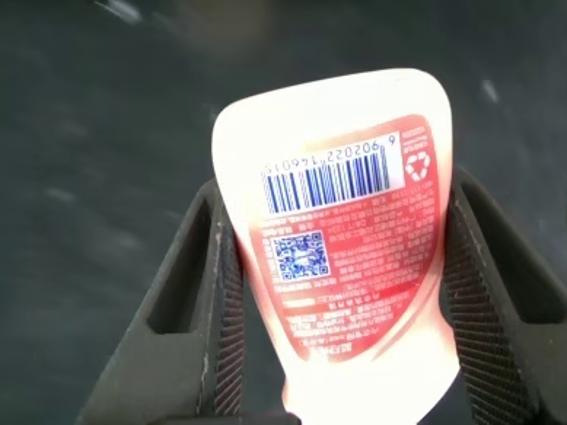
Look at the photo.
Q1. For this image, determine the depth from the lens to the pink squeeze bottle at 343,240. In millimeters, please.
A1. 101mm

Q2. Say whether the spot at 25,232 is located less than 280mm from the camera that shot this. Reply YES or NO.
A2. YES

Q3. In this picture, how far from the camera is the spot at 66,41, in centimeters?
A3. 18.5cm

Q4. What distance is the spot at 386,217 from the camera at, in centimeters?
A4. 10.0cm

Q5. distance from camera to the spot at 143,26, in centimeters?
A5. 18.7cm

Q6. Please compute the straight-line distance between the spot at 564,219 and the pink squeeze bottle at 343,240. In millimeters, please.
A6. 192mm

